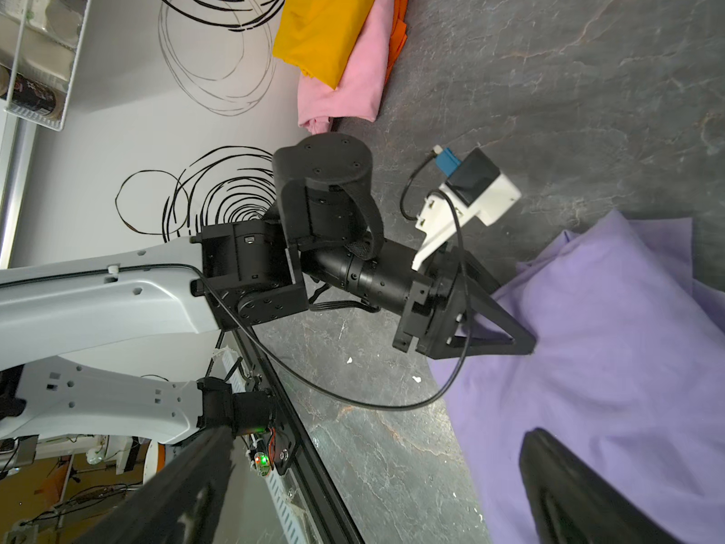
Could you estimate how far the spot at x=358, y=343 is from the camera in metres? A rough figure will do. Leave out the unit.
0.42
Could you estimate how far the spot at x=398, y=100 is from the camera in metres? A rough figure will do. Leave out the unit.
0.45
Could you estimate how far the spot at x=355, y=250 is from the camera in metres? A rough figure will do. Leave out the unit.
0.25
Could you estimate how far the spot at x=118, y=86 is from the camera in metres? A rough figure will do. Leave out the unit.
0.52
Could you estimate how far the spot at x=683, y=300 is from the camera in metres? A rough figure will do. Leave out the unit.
0.17
